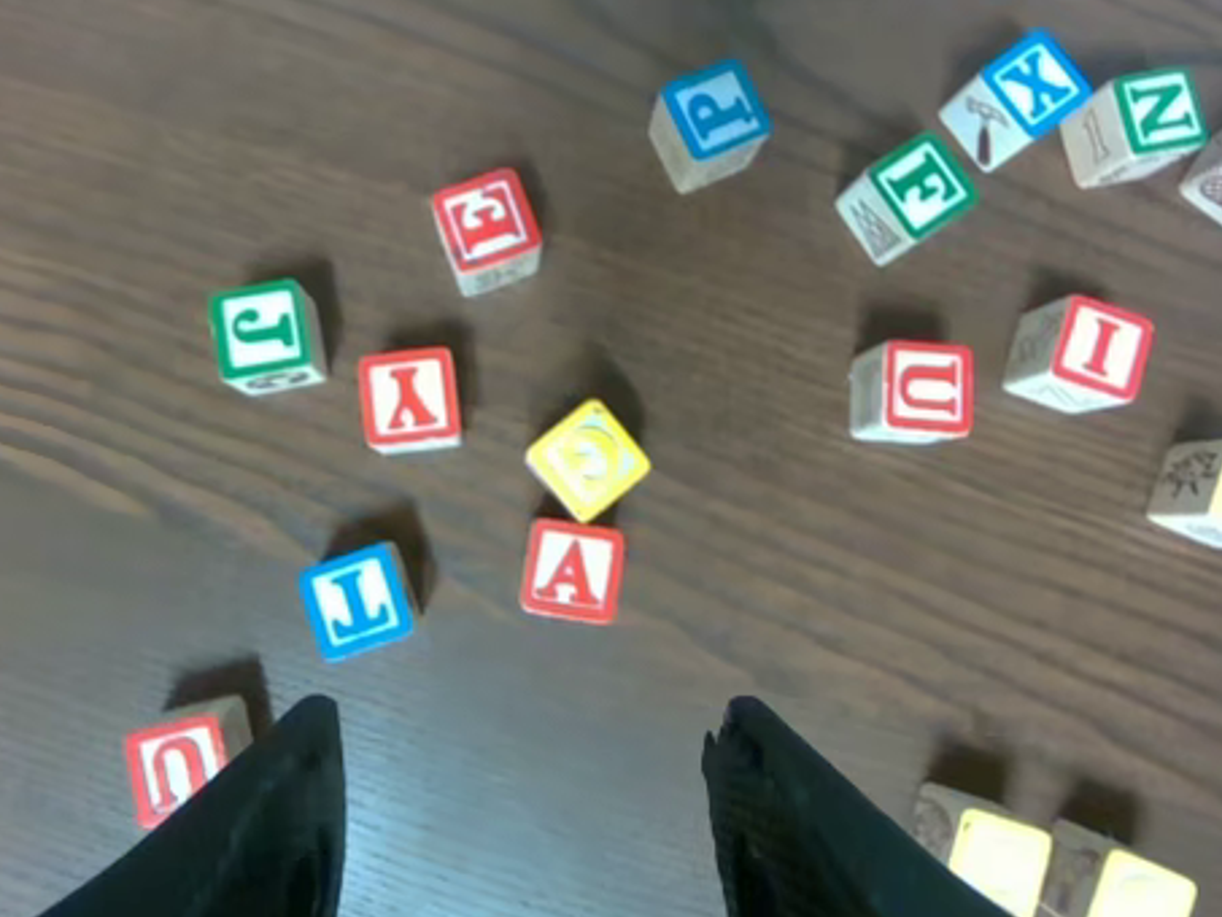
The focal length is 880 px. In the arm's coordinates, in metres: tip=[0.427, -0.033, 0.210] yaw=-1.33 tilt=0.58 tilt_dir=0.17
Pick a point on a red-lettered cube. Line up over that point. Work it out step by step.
Red-lettered cube: pixel (481, 211)
Where the gripper would land: (485, 610)
Gap right in the image: about -0.004 m
Gap up in the image: about 0.133 m
Image right, in the arm's axes = (cos(yaw), sin(yaw)) = (cos(-1.33), sin(-1.33)) = (0.238, -0.971)
Image up, in the arm's axes = (-sin(yaw), cos(yaw)) = (0.971, 0.238)
Move = gap right * image right + gap up * image up = -0.004 * (0.238, -0.971) + 0.133 * (0.971, 0.238) = (0.128, 0.036) m
New position = tip + move = (0.427, -0.033) + (0.128, 0.036) = (0.555, 0.003) m
Length of the move = sqrt(0.128^2 + 0.036^2) = 0.133 m
Lined up already (within 0.02 m)? 0.133 >= 0.02, so no
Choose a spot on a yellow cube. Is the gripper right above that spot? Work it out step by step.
Yellow cube: pixel (589, 465)
Where the gripper would land: (485, 610)
Gap right in the image: about 0.033 m
Gap up in the image: about 0.049 m
Image right, in the arm's axes = (cos(yaw), sin(yaw)) = (cos(-1.33), sin(-1.33)) = (0.238, -0.971)
Image up, in the arm's axes = (-sin(yaw), cos(yaw)) = (0.971, 0.238)
Move = gap right * image right + gap up * image up = 0.033 * (0.238, -0.971) + 0.049 * (0.971, 0.238) = (0.055, -0.020) m
New position = tip + move = (0.427, -0.033) + (0.055, -0.020) = (0.482, -0.053) m
Length of the move = sqrt(0.055^2 + (-0.020)^2) = 0.059 m
Lined up (within 0.02 m)? 0.059 >= 0.02, so no
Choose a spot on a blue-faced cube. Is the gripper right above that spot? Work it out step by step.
Blue-faced cube: pixel (1029, 90)
Where the gripper would land: (485, 610)
Gap right in the image: about 0.186 m
Gap up in the image: about 0.181 m
Image right, in the arm's axes = (cos(yaw), sin(yaw)) = (cos(-1.33), sin(-1.33)) = (0.238, -0.971)
Image up, in the arm's axes = (-sin(yaw), cos(yaw)) = (0.971, 0.238)
Move = gap right * image right + gap up * image up = 0.186 * (0.238, -0.971) + 0.181 * (0.971, 0.238) = (0.220, -0.138) m
New position = tip + move = (0.427, -0.033) + (0.220, -0.138) = (0.647, -0.171) m
Length of the move = sqrt(0.220^2 + (-0.138)^2) = 0.260 m
Lined up (within 0.02 m)? 0.260 >= 0.02, so no
